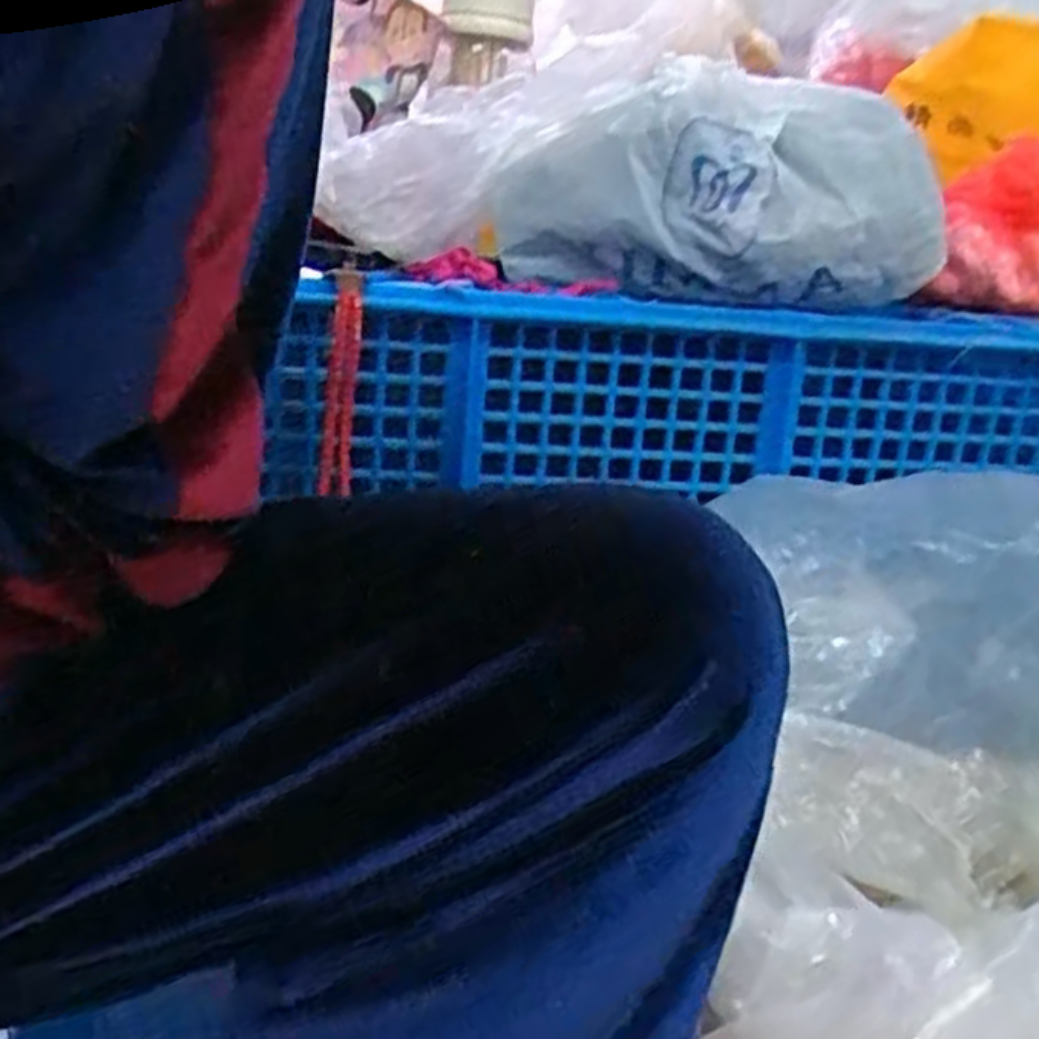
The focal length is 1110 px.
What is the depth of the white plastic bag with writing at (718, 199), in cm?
60.2
